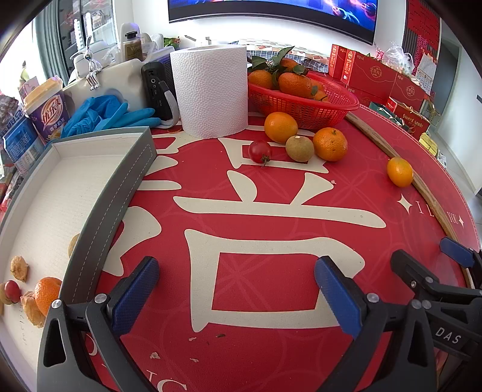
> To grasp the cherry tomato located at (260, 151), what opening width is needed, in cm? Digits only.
2.2
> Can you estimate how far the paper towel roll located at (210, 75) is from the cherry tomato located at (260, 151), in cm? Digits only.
8.9
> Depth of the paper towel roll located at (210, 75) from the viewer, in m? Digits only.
0.142
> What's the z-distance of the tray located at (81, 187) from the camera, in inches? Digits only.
6.1
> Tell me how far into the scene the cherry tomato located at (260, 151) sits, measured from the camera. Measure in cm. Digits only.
16.1
